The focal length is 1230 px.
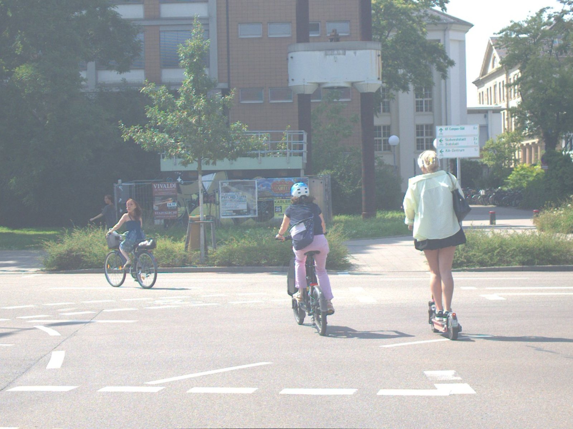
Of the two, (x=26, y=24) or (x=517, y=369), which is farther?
(x=26, y=24)

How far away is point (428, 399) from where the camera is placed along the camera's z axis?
8.51 m

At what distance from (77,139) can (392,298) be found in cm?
2543

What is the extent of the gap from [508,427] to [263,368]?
3043 mm

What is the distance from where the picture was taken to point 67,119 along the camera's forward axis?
42.1 metres

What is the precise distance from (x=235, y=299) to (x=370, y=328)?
6199 millimetres

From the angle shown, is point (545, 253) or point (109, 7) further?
point (109, 7)

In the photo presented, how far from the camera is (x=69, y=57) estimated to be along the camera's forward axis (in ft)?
139

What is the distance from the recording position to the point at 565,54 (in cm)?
6770

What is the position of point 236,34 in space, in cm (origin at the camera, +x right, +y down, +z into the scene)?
(-277, -994, 6801)

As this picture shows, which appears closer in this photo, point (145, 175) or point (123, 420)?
point (123, 420)

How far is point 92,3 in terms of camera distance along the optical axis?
4331cm

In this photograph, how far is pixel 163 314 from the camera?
16.5 m

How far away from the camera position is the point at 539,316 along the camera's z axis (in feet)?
49.7

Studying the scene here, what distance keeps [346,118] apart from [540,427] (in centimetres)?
6111

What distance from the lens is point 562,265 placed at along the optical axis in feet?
91.2

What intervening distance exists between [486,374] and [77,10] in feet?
116

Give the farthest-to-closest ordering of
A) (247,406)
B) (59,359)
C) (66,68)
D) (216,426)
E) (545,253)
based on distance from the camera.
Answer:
(66,68) → (545,253) → (59,359) → (247,406) → (216,426)

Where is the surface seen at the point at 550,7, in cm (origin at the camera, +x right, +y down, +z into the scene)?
(1293, -1009, 6017)

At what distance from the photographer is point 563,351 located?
1111cm

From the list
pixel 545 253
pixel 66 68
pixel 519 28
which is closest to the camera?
pixel 545 253

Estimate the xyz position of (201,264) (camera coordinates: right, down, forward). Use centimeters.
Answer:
(-206, 122, 2980)

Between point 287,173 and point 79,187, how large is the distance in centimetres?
1071
